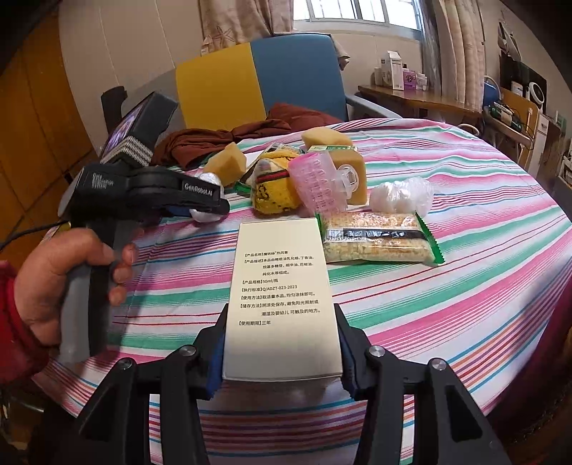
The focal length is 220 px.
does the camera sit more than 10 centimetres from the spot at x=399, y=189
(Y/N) Y
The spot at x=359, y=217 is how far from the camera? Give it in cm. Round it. 18 centimetres
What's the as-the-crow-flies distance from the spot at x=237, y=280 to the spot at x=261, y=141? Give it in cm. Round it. 38 centimetres
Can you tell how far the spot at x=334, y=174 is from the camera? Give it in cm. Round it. 19 centimetres
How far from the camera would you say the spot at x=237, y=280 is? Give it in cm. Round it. 11 centimetres
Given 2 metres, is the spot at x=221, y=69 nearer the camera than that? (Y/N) Y
